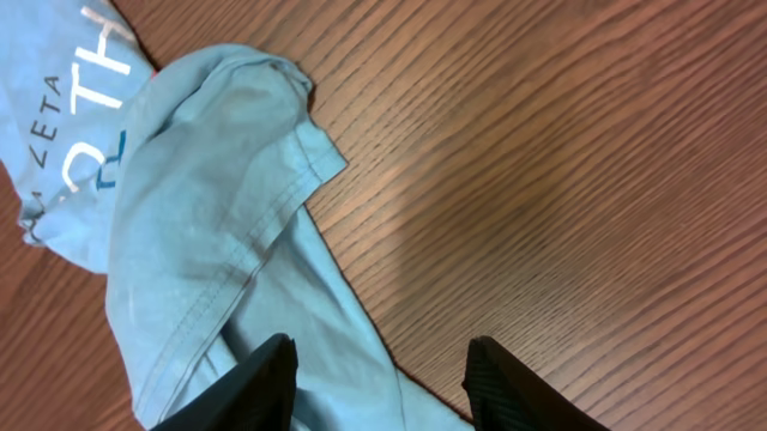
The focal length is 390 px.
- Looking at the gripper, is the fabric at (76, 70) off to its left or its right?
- Left
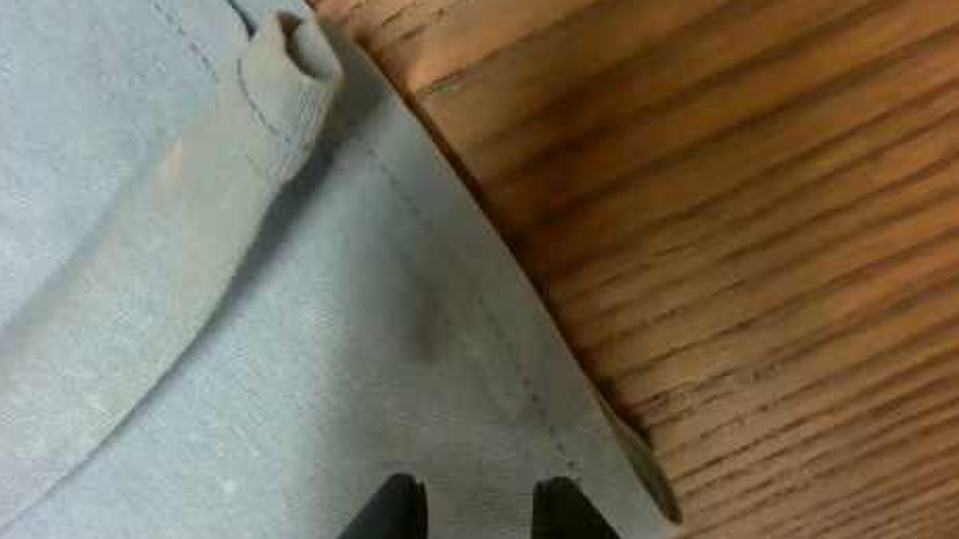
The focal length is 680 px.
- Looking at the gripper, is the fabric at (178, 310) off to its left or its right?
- Left
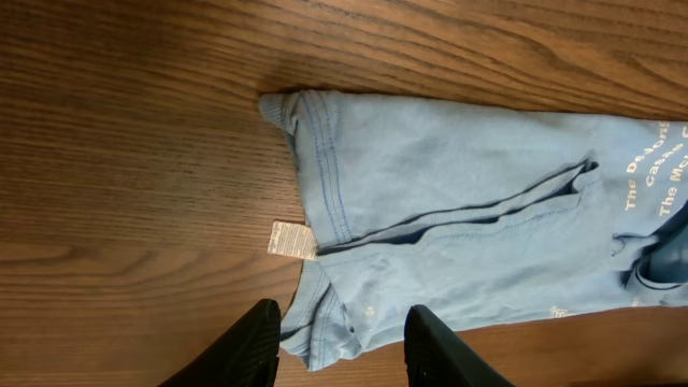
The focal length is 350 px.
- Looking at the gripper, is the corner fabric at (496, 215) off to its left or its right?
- Right
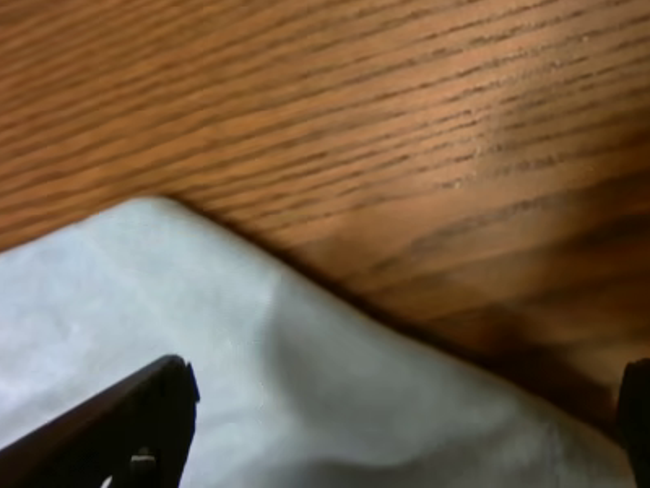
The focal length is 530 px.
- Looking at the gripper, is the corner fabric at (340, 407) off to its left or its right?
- Left
